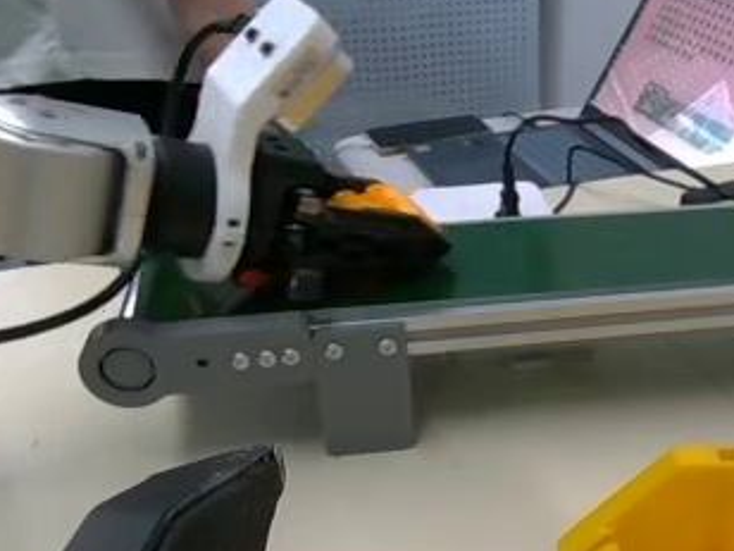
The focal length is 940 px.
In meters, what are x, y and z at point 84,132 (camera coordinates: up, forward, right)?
(0.053, 0.387, -0.106)

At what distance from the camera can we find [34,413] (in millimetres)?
506

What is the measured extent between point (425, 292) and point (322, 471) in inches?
3.81

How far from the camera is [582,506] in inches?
15.91

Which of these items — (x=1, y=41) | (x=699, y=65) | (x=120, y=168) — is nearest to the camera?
(x=120, y=168)

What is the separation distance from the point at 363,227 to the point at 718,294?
0.550ft

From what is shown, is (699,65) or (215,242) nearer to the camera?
(215,242)

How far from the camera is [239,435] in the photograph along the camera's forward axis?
0.47 metres

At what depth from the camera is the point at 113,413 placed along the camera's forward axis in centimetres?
49.9

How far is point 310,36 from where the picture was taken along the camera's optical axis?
1.255 feet

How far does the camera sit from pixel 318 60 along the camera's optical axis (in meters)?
0.39

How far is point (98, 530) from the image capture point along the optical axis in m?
0.08

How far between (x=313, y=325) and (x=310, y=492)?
0.08 meters

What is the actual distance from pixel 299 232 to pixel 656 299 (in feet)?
0.54

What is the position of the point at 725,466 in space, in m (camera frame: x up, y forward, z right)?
(-0.064, 0.302, 0.122)

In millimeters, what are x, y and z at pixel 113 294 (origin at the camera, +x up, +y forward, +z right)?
(-11, 488, -123)

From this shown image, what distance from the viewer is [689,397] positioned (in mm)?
472

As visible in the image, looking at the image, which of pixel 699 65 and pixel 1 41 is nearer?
pixel 1 41

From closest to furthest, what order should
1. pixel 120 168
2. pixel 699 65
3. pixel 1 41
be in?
1. pixel 120 168
2. pixel 1 41
3. pixel 699 65

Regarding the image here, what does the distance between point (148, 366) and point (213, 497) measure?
0.35 metres

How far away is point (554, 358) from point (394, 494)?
0.14 metres

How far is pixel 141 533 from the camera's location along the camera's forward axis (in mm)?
76
